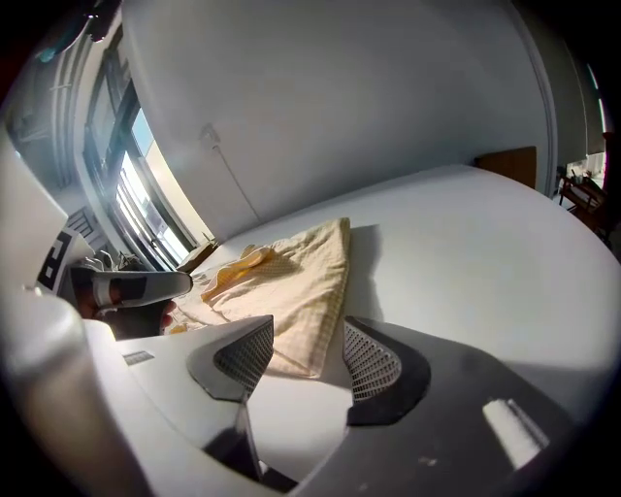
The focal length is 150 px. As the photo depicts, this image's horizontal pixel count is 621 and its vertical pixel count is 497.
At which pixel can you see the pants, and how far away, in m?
(291, 273), 0.219 m

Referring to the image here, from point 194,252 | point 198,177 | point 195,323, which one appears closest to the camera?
point 195,323

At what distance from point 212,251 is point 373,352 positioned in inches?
39.56

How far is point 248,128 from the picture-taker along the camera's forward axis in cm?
49.7

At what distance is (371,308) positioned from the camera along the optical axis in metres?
0.136

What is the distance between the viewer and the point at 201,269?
598mm

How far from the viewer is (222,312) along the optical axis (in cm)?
20.6

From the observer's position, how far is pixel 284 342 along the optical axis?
0.408ft

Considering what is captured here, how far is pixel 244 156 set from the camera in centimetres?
57.3

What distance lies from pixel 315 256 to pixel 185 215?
168.8 cm

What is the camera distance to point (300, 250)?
0.248 meters

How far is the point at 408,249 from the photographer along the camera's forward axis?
172 millimetres

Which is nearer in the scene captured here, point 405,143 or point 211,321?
point 211,321

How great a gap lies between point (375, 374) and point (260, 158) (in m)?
0.725

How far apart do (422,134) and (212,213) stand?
111.0 centimetres

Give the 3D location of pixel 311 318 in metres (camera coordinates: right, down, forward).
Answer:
(0.003, 0.070, 0.133)

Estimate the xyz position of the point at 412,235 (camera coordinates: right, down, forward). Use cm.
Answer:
(15.2, -1.6, 18.8)

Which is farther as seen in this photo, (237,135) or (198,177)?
(198,177)
